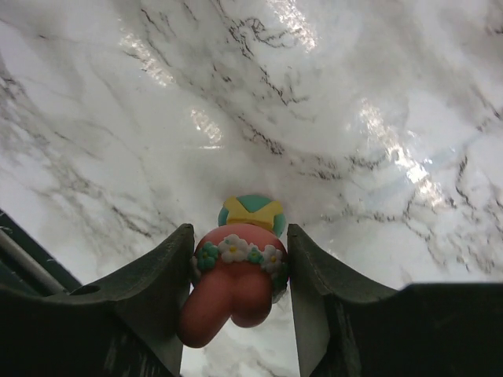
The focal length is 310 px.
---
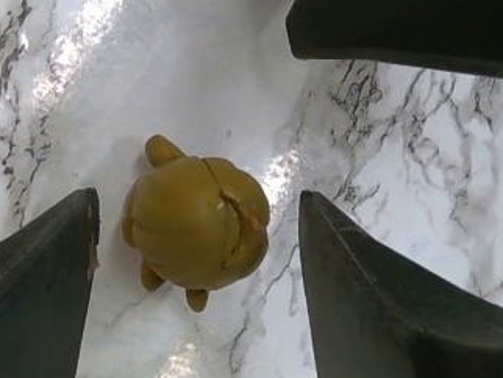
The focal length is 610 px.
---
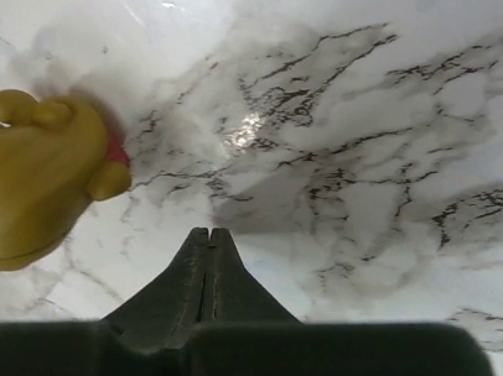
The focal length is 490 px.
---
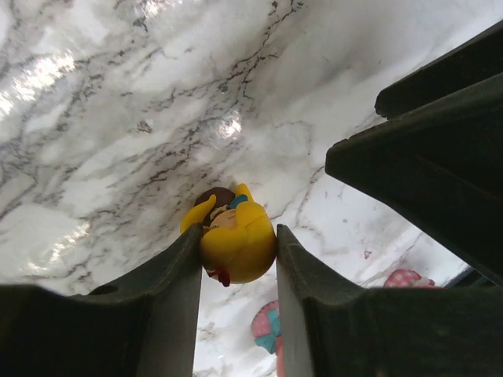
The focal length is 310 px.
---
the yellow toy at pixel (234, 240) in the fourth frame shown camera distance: 12.2 cm
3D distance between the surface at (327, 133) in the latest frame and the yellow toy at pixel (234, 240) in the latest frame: 9.4 cm
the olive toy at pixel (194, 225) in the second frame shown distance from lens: 16.4 cm
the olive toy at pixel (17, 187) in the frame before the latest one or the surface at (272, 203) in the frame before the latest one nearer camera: the olive toy at pixel (17, 187) in the frame before the latest one
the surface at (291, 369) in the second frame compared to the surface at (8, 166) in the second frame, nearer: the surface at (8, 166) in the second frame
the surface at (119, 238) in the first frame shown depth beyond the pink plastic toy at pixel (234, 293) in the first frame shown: 9.4 cm
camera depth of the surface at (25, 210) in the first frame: 20.6 cm
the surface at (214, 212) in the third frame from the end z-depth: 16.5 cm
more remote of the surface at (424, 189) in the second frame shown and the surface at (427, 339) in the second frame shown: the surface at (424, 189) in the second frame shown
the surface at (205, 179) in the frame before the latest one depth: 14.7 cm
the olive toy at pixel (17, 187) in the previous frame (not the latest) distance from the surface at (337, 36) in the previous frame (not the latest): 8.1 cm
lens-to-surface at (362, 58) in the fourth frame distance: 17.0 cm
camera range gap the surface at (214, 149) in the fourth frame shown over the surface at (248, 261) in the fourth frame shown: 3.4 cm
